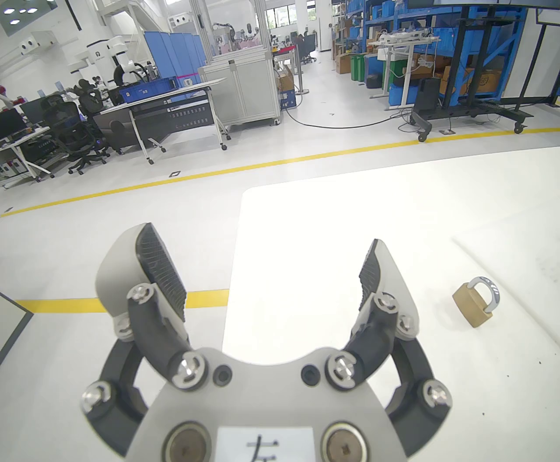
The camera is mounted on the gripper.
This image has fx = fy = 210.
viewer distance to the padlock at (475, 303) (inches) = 9.2
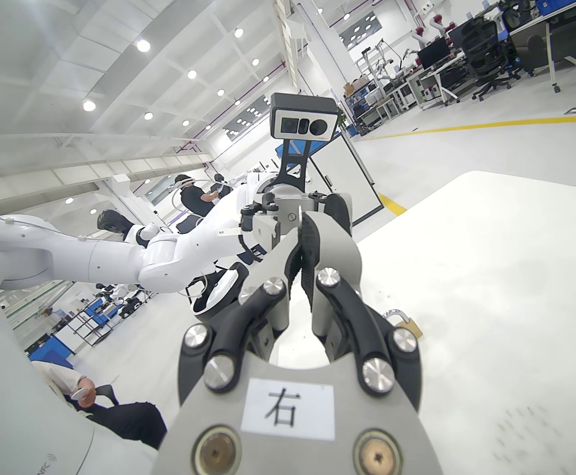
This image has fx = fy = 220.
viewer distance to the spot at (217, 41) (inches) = 168.4
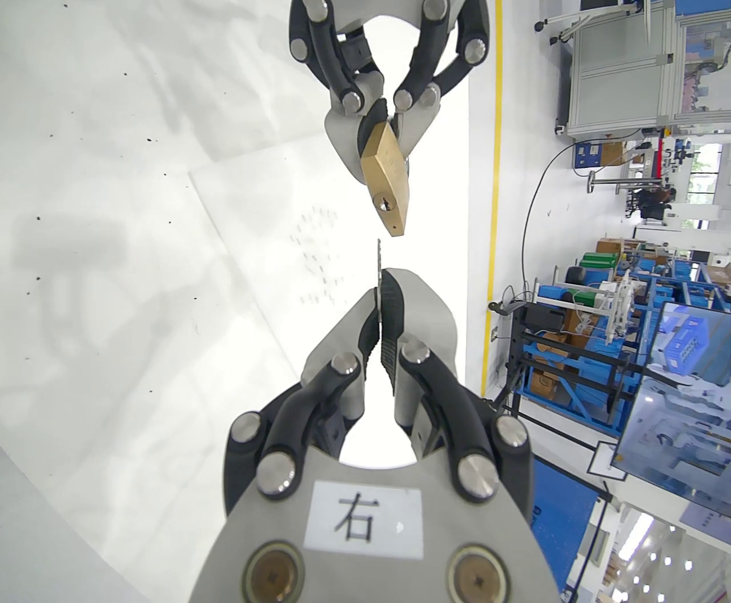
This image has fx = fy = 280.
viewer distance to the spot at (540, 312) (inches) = 84.1
